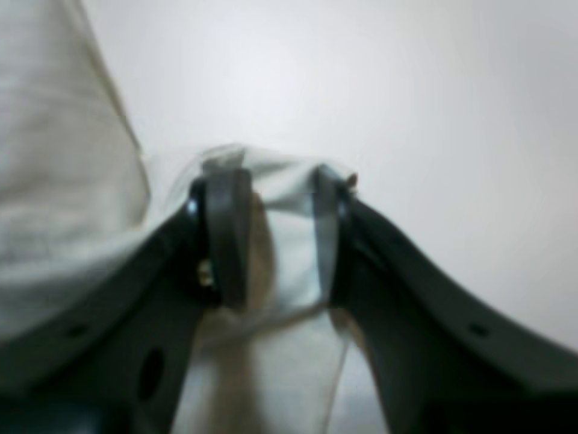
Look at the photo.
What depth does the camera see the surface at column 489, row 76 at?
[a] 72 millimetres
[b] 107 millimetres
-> [b] 107 millimetres
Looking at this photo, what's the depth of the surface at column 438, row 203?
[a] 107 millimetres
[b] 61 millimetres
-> [a] 107 millimetres
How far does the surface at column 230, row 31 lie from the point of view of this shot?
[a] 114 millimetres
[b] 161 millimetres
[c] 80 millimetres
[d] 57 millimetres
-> [a] 114 millimetres
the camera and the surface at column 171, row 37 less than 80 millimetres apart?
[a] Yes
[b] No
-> [b] No
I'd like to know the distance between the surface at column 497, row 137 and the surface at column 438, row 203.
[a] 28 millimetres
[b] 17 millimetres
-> [a] 28 millimetres
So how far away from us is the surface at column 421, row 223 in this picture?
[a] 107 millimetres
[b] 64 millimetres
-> [a] 107 millimetres
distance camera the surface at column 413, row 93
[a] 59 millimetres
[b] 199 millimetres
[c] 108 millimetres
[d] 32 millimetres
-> [c] 108 millimetres
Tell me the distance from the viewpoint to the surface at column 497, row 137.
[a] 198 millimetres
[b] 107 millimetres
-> [b] 107 millimetres
